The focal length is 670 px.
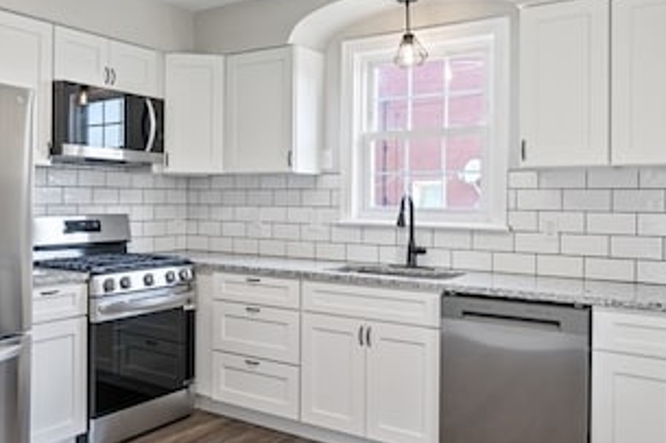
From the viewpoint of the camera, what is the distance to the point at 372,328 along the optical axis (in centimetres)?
340

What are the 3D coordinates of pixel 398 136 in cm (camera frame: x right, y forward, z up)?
(39, 413, 52)

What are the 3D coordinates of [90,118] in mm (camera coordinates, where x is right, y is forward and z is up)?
(-1378, 3625, 582)

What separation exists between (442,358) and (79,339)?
1775 millimetres

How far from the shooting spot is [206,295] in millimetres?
3936

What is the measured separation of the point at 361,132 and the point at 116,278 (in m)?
1.80

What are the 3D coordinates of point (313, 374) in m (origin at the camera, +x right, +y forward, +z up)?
(-0.12, 3.59, -0.81)

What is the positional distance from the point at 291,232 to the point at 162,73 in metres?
1.34

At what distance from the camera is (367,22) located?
13.7 feet

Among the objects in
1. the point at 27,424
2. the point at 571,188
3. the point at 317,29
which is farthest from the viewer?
the point at 317,29

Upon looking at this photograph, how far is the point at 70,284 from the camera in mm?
3180

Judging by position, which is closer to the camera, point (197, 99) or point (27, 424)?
point (27, 424)

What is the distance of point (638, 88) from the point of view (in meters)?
3.04

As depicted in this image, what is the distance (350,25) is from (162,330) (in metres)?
2.22

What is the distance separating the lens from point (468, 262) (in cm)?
378

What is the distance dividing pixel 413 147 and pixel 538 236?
3.05 feet

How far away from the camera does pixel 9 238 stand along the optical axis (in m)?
2.68

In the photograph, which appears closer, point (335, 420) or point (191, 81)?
point (335, 420)

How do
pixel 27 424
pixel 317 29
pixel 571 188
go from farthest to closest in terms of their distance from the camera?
1. pixel 317 29
2. pixel 571 188
3. pixel 27 424

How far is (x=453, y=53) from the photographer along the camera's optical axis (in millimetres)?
3945

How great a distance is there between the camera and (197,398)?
13.4ft

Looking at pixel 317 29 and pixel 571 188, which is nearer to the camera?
pixel 571 188

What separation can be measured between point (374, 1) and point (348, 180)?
3.57 feet
